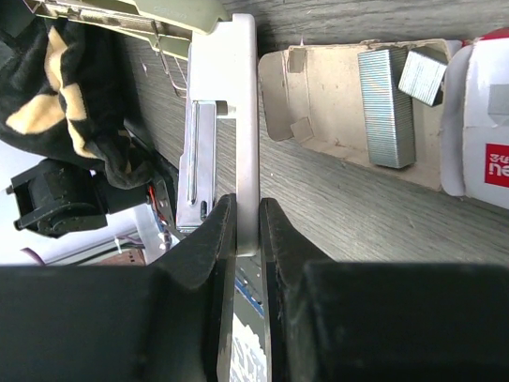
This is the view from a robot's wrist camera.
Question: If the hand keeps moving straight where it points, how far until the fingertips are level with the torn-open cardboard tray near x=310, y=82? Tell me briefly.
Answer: It's 1.5 inches.

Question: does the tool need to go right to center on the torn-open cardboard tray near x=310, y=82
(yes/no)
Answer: yes

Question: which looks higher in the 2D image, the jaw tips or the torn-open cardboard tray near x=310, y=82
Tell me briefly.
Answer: In the 2D image, the torn-open cardboard tray near x=310, y=82 appears higher than the jaw tips.

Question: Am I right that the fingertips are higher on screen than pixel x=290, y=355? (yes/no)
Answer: Yes.

